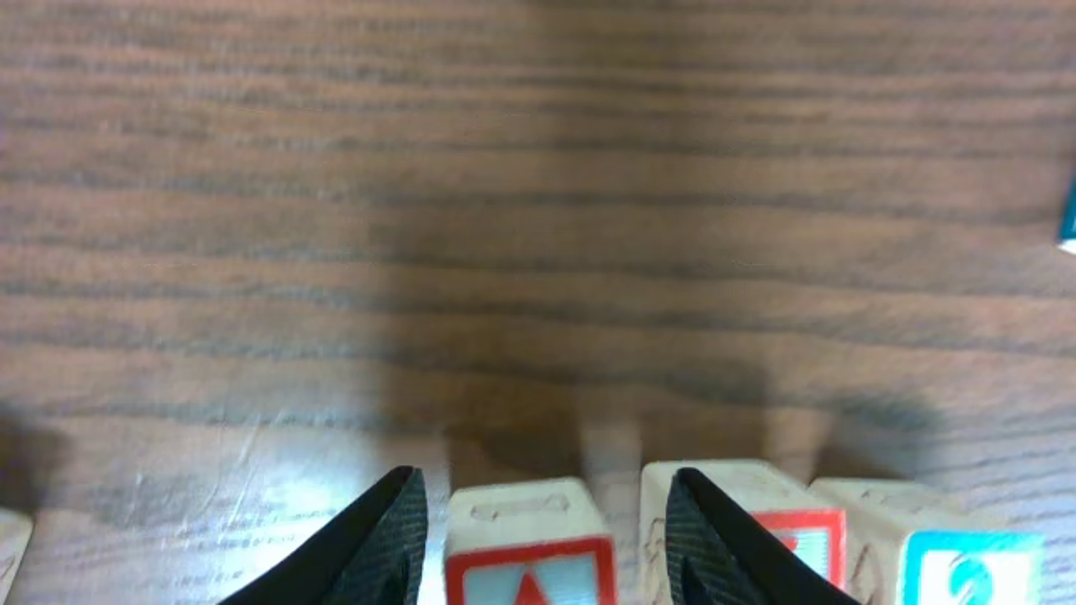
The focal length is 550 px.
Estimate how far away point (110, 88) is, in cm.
11.0
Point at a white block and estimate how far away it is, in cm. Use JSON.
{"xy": [528, 547], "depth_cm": 9.2}
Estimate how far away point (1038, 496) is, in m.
0.139
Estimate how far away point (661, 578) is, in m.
0.113
